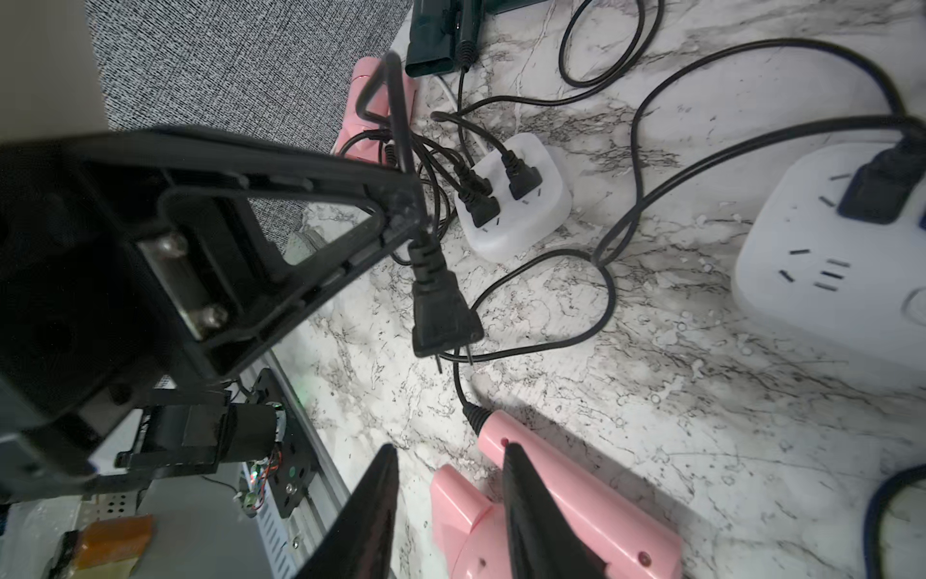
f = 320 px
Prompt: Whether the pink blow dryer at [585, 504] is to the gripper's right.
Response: Yes.

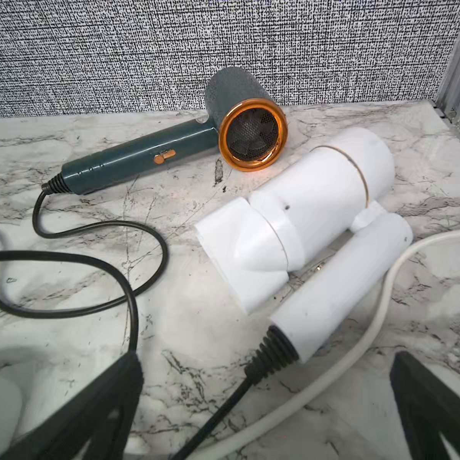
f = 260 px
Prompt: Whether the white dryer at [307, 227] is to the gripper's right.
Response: Yes.

